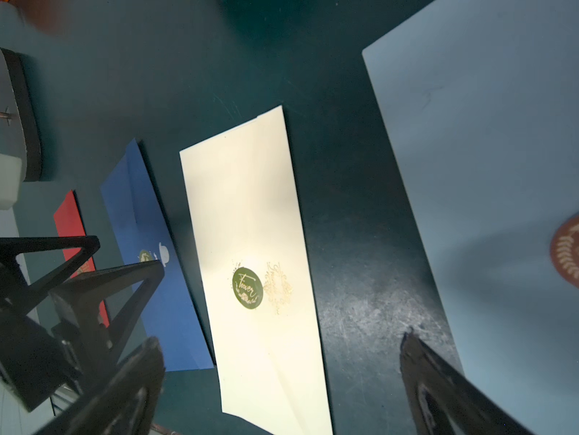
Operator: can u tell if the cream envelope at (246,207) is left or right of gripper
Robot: left
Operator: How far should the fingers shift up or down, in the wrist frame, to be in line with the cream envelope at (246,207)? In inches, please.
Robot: up 0.5 inches
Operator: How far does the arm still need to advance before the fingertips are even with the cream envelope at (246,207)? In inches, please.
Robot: about 3.9 inches
